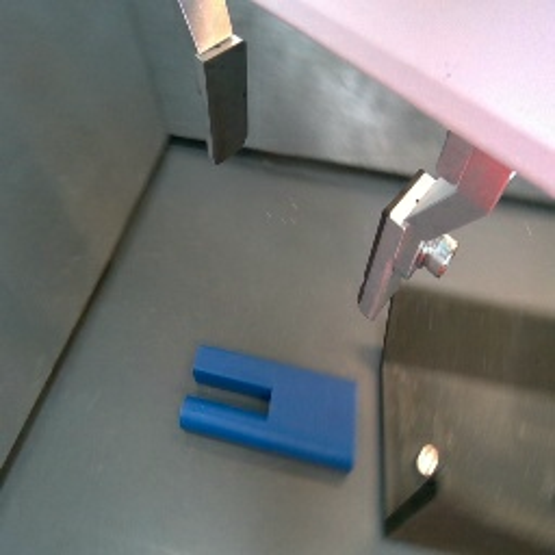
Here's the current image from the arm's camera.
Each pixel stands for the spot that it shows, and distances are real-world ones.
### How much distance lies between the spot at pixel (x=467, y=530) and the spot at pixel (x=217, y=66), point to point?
18.3 cm.

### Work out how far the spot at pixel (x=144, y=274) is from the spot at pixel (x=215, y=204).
7.6 cm.

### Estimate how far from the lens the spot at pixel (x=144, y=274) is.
25.9 cm.

